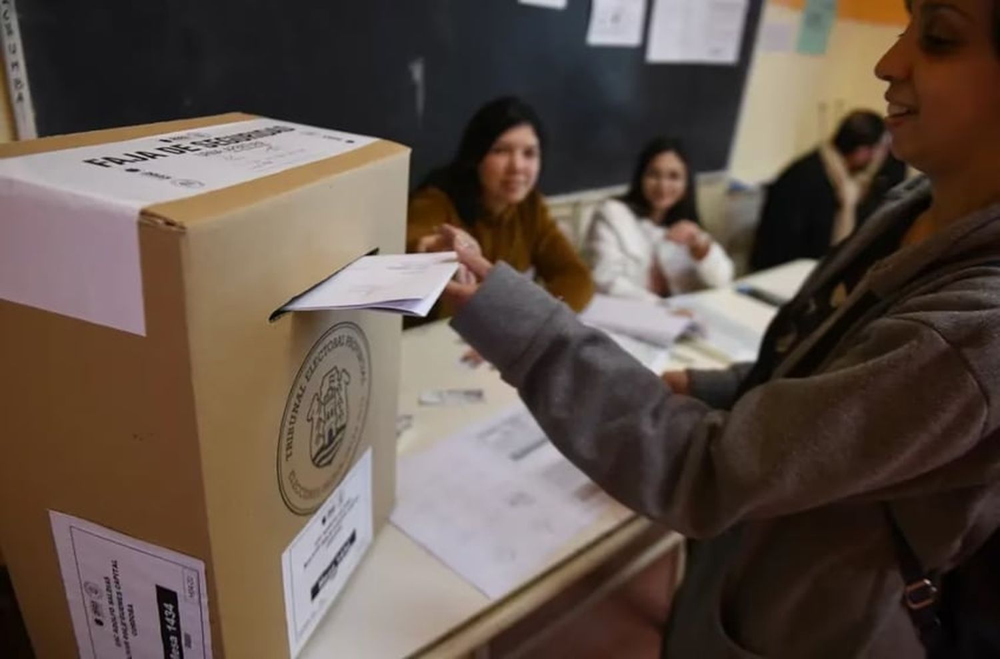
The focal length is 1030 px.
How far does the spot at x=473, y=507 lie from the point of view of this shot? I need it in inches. The spot at x=473, y=507 sits about 68.7 inches away.
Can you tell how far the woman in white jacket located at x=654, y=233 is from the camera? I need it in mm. Depth: 3623 millimeters.
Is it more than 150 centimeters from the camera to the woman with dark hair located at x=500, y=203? yes
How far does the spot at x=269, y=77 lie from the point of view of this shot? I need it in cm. It's roughly 233.4 centimeters from the lens.
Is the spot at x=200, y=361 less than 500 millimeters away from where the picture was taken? no
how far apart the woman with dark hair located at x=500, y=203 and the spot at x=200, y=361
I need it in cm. Just about 181.0 centimeters.
